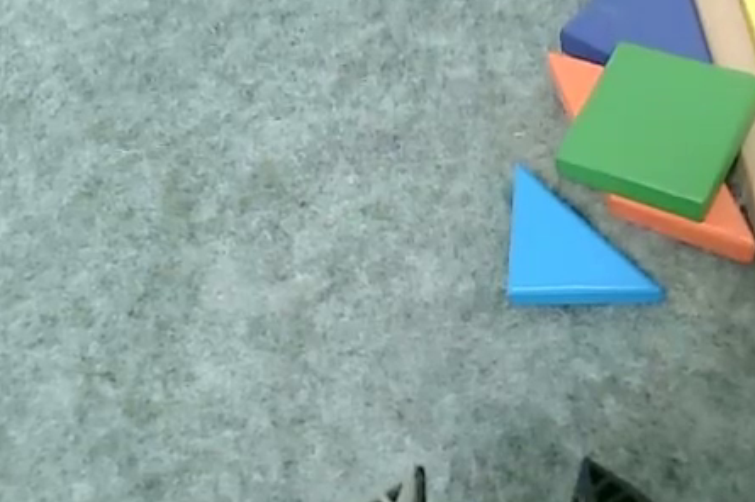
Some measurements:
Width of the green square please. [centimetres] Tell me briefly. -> Approximately 3.4 cm.
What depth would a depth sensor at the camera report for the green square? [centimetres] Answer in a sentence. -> It's 16.2 cm away.
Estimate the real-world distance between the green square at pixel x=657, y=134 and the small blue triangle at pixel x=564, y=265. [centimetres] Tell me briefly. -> ~3.4 cm
